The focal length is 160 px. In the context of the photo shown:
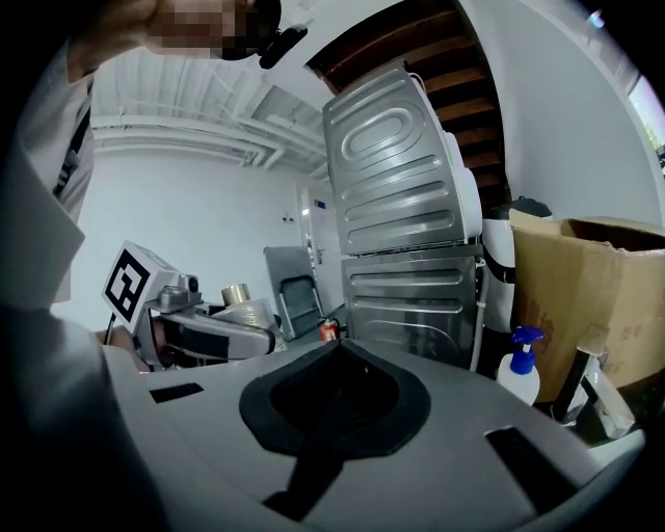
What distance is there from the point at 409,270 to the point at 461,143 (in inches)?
60.19

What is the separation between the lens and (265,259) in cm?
162.8

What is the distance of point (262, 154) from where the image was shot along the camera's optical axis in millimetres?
1535

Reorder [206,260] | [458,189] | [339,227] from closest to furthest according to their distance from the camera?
[458,189] < [339,227] < [206,260]

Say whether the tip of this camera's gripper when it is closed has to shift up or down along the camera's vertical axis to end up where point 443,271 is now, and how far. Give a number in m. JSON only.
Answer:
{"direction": "up", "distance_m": 0.031}

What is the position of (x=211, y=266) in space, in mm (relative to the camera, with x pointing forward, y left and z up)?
(1303, 1260, -20)

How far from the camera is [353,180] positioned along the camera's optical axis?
0.58 m

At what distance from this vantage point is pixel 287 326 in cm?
162.8

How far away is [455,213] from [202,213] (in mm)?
1970

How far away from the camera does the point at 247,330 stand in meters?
0.11

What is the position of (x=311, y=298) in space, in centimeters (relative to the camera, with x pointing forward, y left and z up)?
(195.7, 35.1, -43.9)

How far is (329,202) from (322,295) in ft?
5.20

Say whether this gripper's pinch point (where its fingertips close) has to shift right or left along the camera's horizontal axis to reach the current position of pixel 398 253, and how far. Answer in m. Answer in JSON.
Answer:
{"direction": "right", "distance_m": 0.210}

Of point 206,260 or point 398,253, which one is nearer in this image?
point 398,253

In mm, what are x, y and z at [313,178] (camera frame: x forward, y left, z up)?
(2442, 431, 1465)

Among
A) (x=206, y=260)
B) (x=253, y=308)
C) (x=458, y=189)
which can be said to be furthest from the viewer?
(x=206, y=260)

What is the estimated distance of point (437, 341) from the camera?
0.45m

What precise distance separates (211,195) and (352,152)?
1633 mm

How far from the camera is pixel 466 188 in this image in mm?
369

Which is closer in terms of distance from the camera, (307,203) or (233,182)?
(233,182)

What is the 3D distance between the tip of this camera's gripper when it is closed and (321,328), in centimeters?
96.9

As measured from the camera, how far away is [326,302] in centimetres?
232.3

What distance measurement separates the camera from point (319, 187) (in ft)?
8.11

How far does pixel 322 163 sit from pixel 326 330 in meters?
2.45

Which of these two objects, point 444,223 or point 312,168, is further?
point 312,168

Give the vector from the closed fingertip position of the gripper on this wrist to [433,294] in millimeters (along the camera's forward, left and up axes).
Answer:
(342, -309, -43)

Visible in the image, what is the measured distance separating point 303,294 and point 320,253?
710 mm
